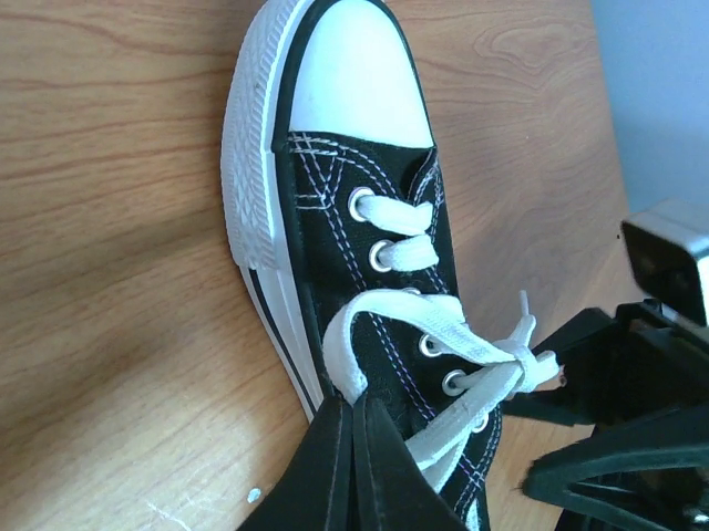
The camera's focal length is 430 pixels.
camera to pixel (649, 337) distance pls 7.8 in
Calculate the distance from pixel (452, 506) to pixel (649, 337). 5.0 in
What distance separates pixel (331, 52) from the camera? 4.6 in
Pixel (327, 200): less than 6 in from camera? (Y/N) Y
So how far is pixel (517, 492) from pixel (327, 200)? 9.2 in
